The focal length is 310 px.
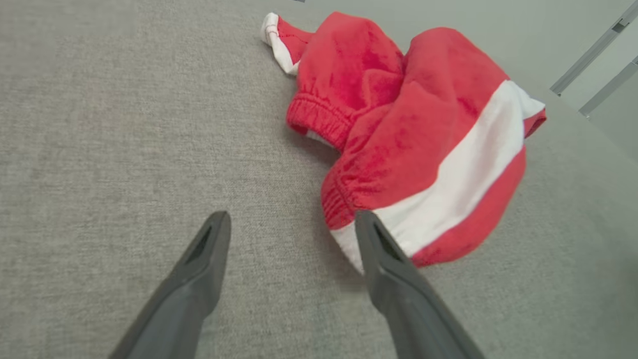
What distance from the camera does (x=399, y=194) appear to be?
0.127 meters

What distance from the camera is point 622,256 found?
0.256m

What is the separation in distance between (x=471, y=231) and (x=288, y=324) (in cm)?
8.1

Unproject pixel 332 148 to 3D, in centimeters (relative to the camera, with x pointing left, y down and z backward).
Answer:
(-0.7, -1.8, -18.5)

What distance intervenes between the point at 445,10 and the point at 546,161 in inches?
23.93

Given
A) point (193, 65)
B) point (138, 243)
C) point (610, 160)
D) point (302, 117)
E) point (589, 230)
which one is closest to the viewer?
point (138, 243)

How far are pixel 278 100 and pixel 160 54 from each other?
75 millimetres

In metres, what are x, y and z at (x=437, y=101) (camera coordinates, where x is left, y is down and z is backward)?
(-0.057, -0.038, -0.156)

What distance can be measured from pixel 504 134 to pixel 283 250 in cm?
12.1

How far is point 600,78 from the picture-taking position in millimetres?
1018

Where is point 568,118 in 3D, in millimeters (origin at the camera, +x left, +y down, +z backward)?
(-352, -87, -461)

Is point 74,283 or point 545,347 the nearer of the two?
point 74,283

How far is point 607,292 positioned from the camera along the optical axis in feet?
0.718

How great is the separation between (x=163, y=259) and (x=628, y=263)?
0.333m

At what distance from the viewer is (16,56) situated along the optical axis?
140 mm

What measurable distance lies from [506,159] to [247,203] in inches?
4.74

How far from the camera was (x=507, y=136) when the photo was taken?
0.159 meters

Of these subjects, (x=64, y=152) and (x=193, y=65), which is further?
(x=193, y=65)

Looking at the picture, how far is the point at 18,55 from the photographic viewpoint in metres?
0.140

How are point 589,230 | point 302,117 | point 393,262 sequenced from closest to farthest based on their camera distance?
point 393,262, point 302,117, point 589,230

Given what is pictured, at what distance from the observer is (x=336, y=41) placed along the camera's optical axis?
0.190 m

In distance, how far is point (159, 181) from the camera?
0.423 feet

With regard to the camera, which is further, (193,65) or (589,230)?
(589,230)
